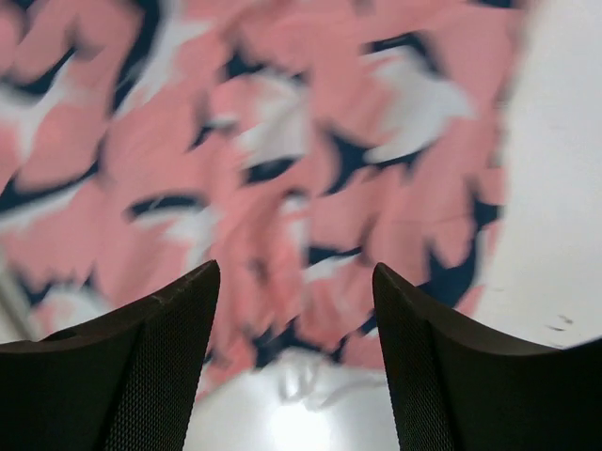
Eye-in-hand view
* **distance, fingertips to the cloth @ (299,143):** 18.0 cm
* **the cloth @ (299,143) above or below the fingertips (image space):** above
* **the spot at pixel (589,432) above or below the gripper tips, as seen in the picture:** below
